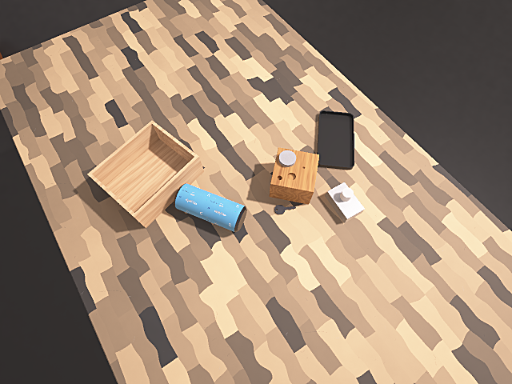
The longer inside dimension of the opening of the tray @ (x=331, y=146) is 0.141 m.
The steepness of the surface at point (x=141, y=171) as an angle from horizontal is 0°.
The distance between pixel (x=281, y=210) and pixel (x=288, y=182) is 0.068 m.
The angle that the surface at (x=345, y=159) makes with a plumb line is 90°.
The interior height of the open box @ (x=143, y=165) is 0.056 m.
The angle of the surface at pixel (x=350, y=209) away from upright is 90°.
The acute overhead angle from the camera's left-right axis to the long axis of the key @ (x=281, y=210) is 17°.
